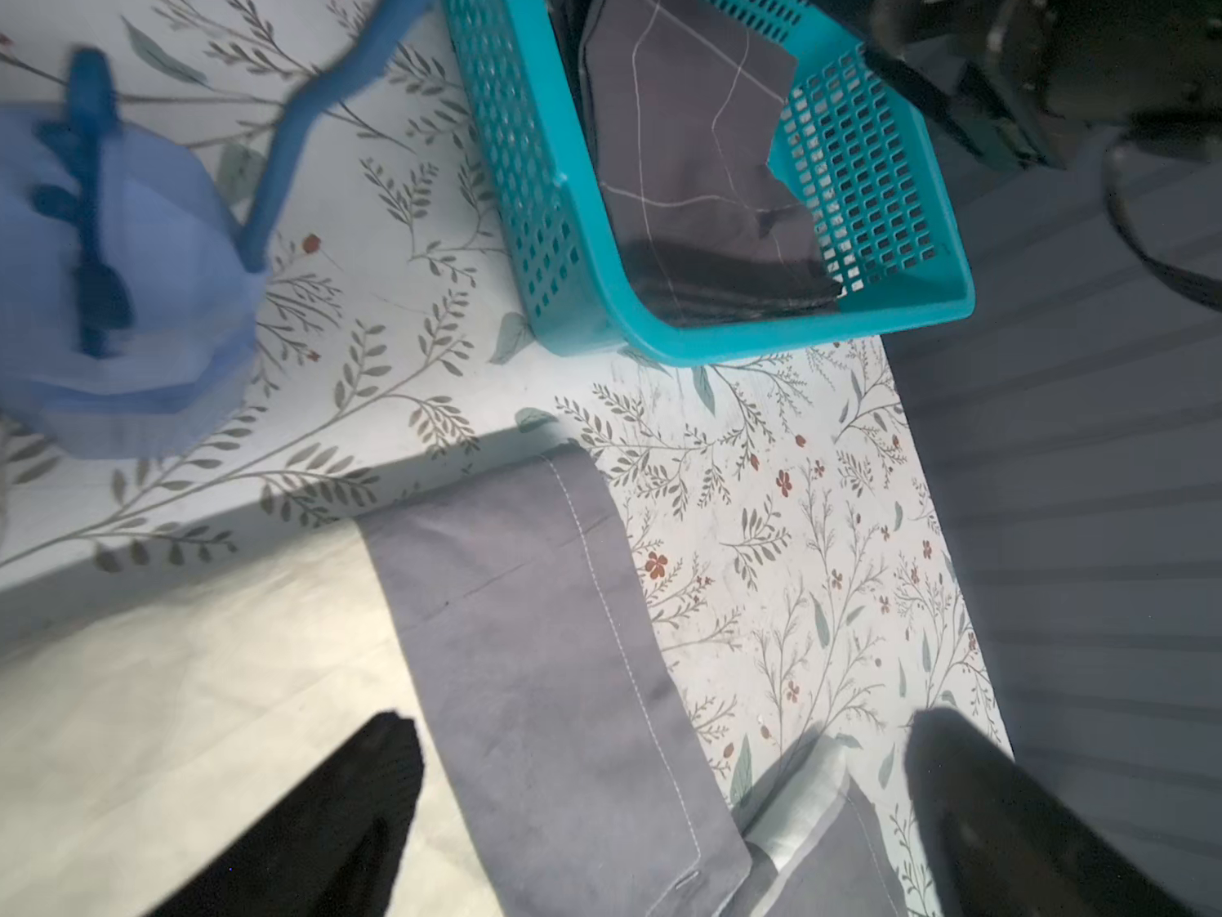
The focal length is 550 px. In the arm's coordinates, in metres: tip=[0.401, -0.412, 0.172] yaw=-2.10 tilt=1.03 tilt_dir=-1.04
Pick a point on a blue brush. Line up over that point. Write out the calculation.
Blue brush: at (86, 275)
Going straight down, the gripper lands at: (415, 695)
Gap right in the picture ≈ -0.096 m
Gap up in the picture ≈ 0.076 m
Picture right, in the arm's axes = (cos(yaw), sin(yaw)) = (cos(-2.10), sin(-2.10)) = (-0.505, -0.863)
Picture up, in the arm's axes = (-sin(yaw), cos(yaw)) = (0.863, -0.505)
Move = gap right × picture right + gap up × picture up = -0.096 × (-0.505, -0.863) + 0.076 × (0.863, -0.505) = (0.114, 0.044) m
Goal = tip + move = (0.401, -0.412) + (0.114, 0.044) = (0.515, -0.368) m
Distance to move = √(0.114² + 0.044²) = 0.122 m
Lined up before the move (within 0.02 m)? 0.122 ≥ 0.02, so no
